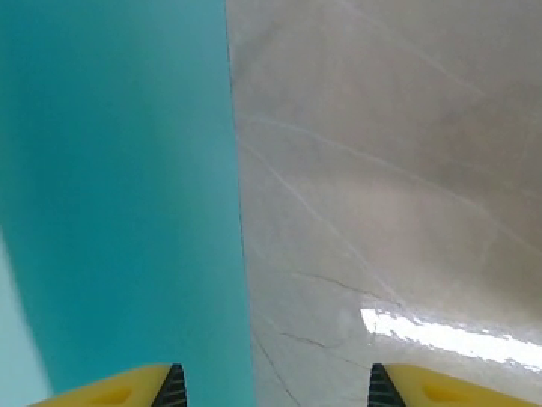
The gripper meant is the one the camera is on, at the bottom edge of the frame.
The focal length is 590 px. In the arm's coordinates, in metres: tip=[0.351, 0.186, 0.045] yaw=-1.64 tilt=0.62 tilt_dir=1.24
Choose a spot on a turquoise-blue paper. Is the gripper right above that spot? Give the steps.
Turquoise-blue paper: at (54, 9)
Spot straight below the gripper: (371, 303)
Gap right in the picture: about -0.088 m
Gap up in the picture: about 0.056 m
Picture right, in the arm's axes = (cos(yaw), sin(yaw)) = (cos(-1.64), sin(-1.64)) = (-0.069, -0.998)
Picture up, in the arm's axes = (-sin(yaw), cos(yaw)) = (0.998, -0.069)
Move = gap right * picture right + gap up * picture up = -0.088 * (-0.069, -0.998) + 0.056 * (0.998, -0.069) = (0.062, 0.084) m
Goal = tip + move = (0.351, 0.186) + (0.062, 0.084) = (0.413, 0.270) m
Length of the move = sqrt(0.062^2 + 0.084^2) = 0.104 m
Lined up (within 0.02 m)? 0.104 >= 0.02, so no
